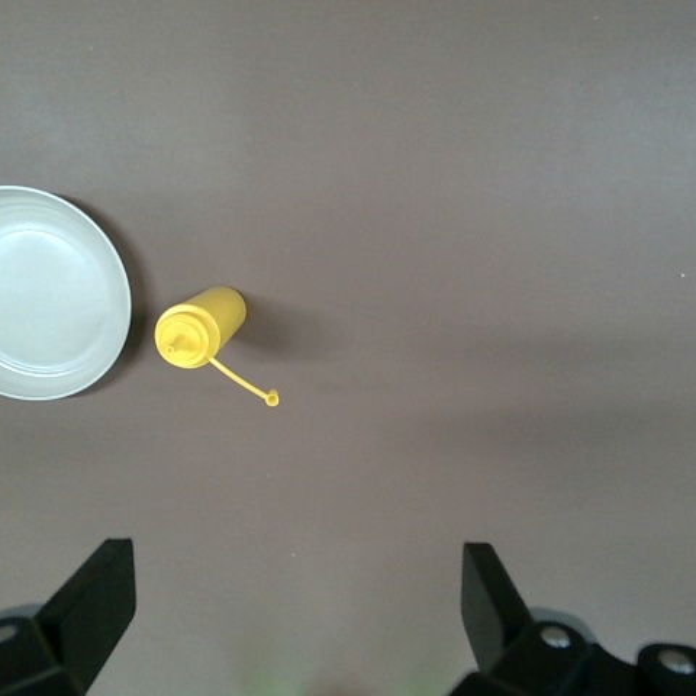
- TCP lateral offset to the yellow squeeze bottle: Left 0.09m.
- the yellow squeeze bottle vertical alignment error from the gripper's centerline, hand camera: Up 0.05m.
